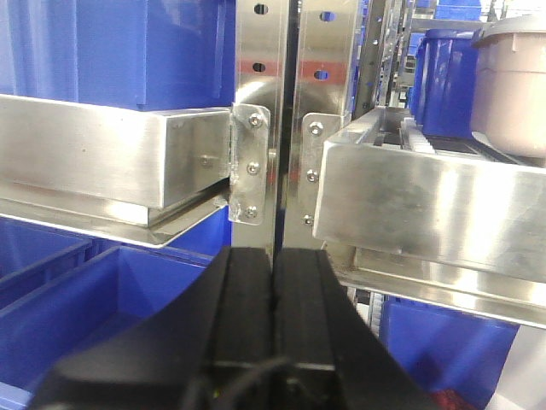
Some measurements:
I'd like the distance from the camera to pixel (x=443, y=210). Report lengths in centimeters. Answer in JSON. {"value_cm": 25.3}
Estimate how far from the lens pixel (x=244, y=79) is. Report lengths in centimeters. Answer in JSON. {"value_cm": 39.8}
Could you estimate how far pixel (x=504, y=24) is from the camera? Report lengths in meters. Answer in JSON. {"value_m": 0.412}
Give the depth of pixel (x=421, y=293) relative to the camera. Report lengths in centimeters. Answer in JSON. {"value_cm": 30.3}
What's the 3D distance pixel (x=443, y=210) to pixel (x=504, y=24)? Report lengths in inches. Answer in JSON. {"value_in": 10.5}
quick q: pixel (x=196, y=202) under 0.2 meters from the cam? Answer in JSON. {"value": false}
